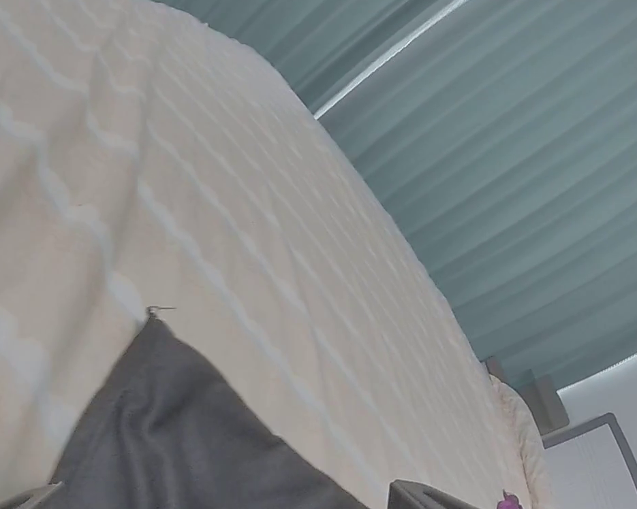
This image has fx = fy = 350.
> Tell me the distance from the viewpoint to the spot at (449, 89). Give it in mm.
1387 mm
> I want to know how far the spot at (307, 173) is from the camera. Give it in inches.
25.6 in
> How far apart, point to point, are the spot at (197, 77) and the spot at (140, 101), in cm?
23.5 cm
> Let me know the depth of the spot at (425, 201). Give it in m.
1.558 m
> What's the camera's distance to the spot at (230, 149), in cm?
42.4 cm
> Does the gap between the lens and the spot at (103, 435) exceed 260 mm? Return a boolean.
false
